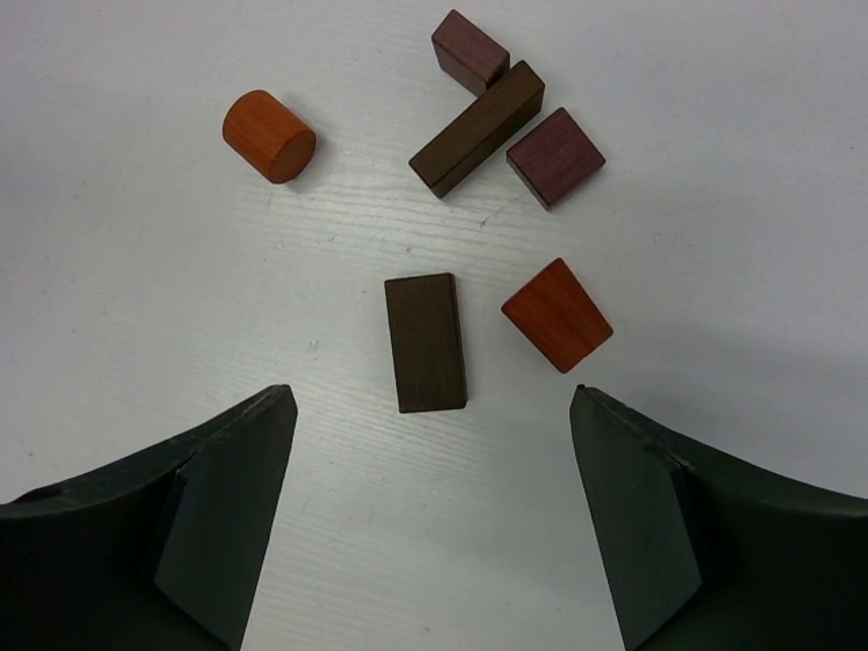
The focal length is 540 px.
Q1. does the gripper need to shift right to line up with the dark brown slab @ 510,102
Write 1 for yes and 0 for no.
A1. 1

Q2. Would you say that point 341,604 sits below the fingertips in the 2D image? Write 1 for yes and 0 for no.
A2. 1

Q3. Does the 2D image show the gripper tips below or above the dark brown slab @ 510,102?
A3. Below

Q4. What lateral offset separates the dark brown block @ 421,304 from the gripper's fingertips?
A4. 4 mm left

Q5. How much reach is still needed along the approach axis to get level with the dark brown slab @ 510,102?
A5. About 116 mm

